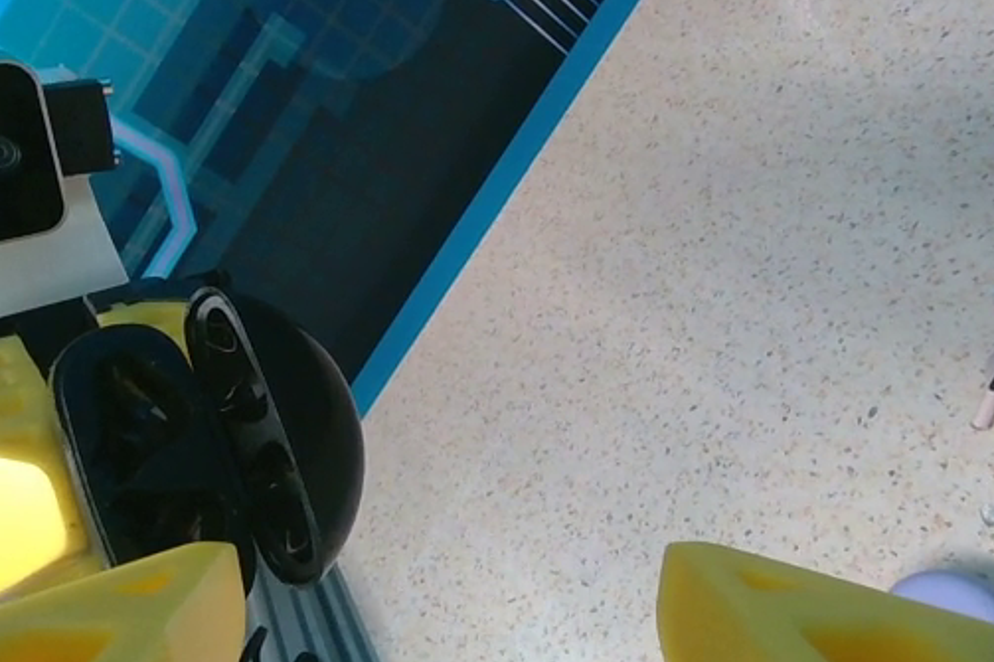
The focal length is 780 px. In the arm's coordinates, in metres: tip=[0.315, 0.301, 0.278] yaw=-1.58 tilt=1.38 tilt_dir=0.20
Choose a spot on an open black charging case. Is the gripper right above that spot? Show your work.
Open black charging case: pixel (248, 443)
Spot straight below the gripper: below the image
Error right in the image ≈ -0.033 m
Error up in the image ≈ 0.033 m
Image right, in the arm's axes = (cos(yaw), sin(yaw)) = (cos(-1.58), sin(-1.58)) = (-0.009, -1.000)
Image up, in the arm's axes = (-sin(yaw), cos(yaw)) = (1.000, -0.009)
Move = error right * image right + error up * image up = -0.033 * (-0.009, -1.000) + 0.033 * (1.000, -0.009) = (0.033, 0.033) m
Goal = tip + move = (0.315, 0.301) + (0.033, 0.033) = (0.348, 0.334) m
Distance to move = sqrt(0.033^2 + 0.033^2) = 0.047 m
Lined up (within 0.02 m)? 0.047 >= 0.02, so no
